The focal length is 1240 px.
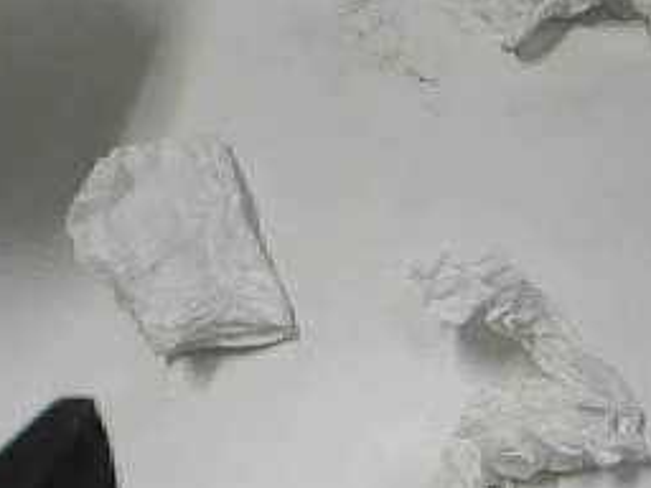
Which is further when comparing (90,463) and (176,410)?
(176,410)

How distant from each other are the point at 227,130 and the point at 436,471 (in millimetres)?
147

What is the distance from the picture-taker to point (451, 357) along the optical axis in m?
0.37

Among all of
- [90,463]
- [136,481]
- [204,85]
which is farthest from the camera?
[204,85]

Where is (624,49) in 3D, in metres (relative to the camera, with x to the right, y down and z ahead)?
(0.100, -0.065, 0.412)

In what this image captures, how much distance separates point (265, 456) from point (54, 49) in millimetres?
190

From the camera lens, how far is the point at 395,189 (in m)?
0.41

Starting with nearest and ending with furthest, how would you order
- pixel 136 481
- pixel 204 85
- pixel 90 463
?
pixel 90 463 < pixel 136 481 < pixel 204 85

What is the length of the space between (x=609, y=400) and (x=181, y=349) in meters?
0.13

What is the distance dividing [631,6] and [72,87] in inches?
8.01

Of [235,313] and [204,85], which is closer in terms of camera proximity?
[235,313]

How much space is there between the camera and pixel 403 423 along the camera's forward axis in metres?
0.37

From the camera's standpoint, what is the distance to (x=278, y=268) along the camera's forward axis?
1.327 ft

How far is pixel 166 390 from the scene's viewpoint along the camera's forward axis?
39.3 centimetres

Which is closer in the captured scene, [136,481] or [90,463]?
[90,463]

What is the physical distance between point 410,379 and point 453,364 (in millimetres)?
14

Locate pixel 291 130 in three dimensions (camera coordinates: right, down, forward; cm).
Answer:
(-1.2, -3.9, 43.0)

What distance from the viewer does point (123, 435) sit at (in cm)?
39.0

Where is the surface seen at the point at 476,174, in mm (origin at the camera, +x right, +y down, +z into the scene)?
(49, -23, 402)

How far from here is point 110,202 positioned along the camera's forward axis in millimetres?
405

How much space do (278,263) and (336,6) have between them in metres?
0.11

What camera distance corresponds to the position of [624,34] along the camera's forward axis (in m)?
0.41

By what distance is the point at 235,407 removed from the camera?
0.38 meters
